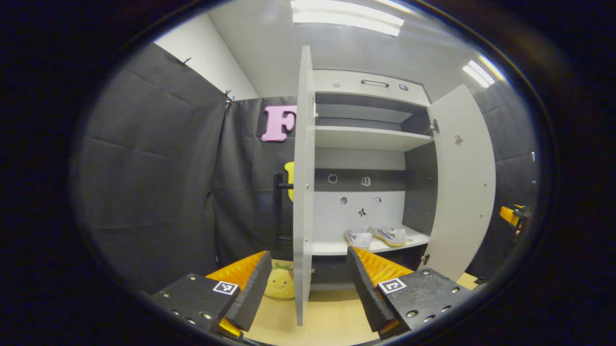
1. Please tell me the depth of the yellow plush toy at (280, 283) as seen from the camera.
545 mm
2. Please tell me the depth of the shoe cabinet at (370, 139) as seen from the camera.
589 mm
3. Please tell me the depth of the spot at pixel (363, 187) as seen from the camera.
782 mm
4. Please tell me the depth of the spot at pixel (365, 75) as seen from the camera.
498 mm
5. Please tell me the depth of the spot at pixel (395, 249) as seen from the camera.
460 mm
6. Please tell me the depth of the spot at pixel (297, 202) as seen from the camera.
204 mm
